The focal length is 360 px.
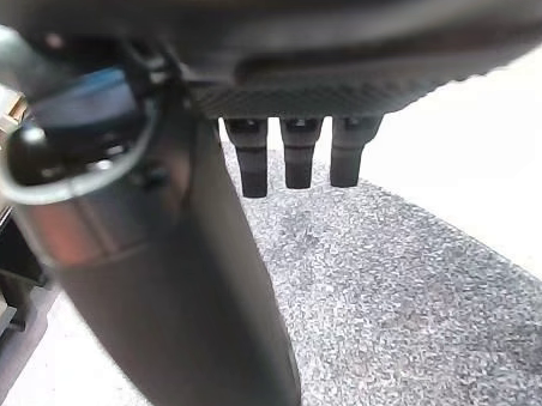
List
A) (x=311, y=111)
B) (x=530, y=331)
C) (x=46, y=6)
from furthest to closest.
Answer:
(x=530, y=331), (x=311, y=111), (x=46, y=6)

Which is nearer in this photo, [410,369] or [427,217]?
[410,369]

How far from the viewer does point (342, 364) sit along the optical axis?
374 mm

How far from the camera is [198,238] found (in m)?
0.07

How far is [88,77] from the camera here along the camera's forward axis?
53mm

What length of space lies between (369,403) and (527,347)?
144 millimetres

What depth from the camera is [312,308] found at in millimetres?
430

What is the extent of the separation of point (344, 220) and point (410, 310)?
0.14 metres

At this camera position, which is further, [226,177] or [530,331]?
[530,331]

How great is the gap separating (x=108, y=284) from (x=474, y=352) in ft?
1.12

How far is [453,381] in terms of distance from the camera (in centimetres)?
30.8

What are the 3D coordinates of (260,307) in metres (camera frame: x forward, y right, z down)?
(0.082, -0.002, 0.024)

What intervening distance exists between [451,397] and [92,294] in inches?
13.35

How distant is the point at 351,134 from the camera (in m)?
0.11

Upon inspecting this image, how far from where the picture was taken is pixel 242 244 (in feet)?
0.26

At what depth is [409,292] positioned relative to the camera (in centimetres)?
36.9

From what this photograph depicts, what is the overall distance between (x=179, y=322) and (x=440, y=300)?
341mm

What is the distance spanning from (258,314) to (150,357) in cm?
2.4

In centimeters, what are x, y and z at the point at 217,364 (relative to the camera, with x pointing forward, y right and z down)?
(7.4, -1.1, 3.4)

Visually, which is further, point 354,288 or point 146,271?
point 354,288

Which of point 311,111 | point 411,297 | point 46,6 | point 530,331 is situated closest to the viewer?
point 46,6

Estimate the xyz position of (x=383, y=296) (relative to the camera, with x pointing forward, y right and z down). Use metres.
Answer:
(0.384, 0.120, 0.100)

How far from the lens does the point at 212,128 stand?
6.7 cm
